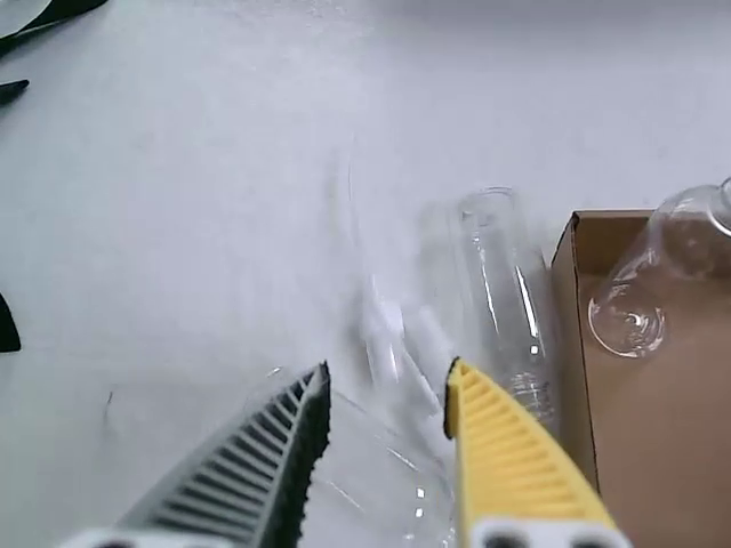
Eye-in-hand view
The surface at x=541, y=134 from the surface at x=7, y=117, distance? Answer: 35.7 centimeters
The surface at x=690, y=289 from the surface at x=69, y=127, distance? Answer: 38.4 centimeters
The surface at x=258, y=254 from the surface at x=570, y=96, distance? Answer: 21.2 centimeters
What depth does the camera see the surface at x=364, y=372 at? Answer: 25.0 centimeters
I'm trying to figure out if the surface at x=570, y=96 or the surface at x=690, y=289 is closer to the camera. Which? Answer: the surface at x=690, y=289
